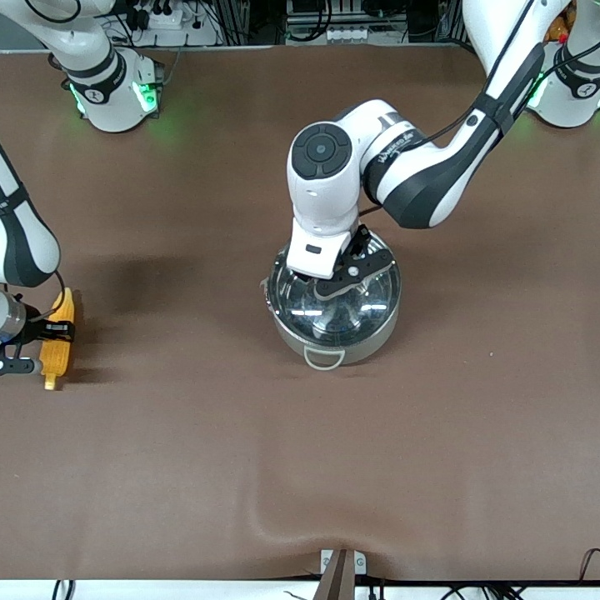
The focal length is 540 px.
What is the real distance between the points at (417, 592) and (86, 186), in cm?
108.6
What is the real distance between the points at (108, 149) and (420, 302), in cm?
80.0
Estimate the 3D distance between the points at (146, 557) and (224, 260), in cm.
58.5
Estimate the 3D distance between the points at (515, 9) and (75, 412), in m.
1.001
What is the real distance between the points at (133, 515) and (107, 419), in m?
0.187
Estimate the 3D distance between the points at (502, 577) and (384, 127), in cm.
78.2
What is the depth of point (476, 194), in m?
1.205
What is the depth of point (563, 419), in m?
1.033
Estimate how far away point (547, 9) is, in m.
0.606
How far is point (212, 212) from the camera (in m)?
1.203
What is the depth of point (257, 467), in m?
1.014
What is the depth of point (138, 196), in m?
1.220
